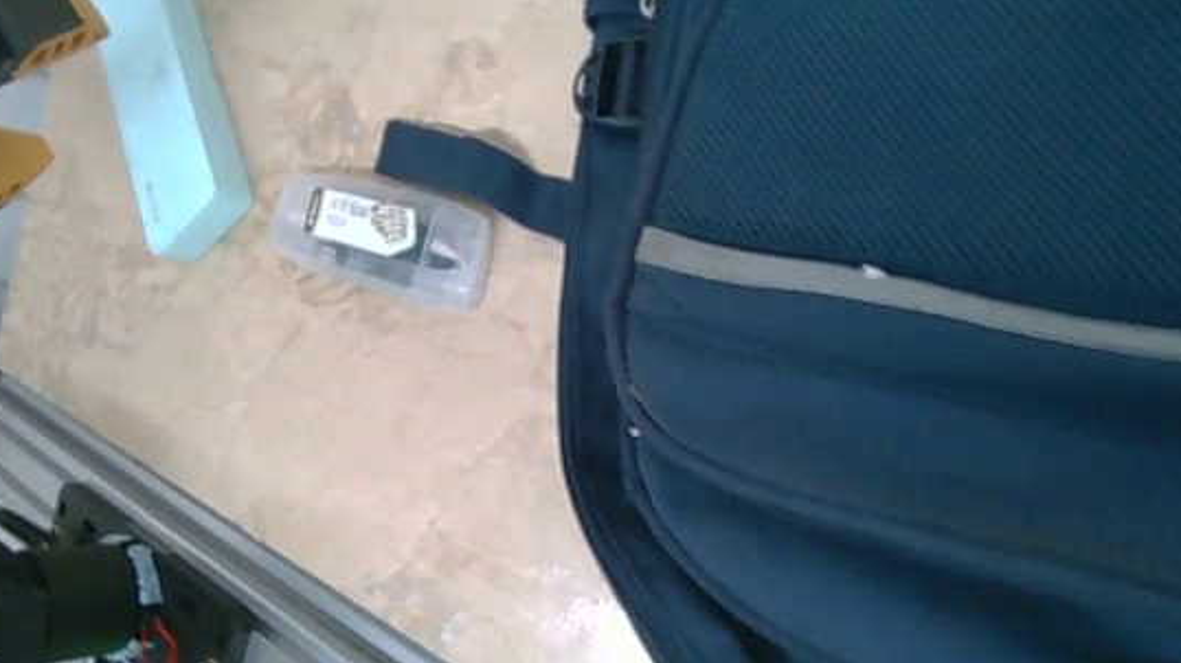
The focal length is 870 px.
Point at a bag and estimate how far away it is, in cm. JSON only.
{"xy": [892, 216], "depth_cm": 18.1}
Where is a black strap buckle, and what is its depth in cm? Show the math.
Position in the image: (609, 91)
Opposite edges: (611, 42), (611, 126)
Apparent span = 126 - 42 = 84 px
Physical span ~ 2.9 cm
Depth = focal length * physical span / apparent span = 870 * 2.9 / 84 = 30.0 cm
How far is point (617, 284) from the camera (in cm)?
21.2
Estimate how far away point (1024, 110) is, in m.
0.171
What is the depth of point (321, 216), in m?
0.399
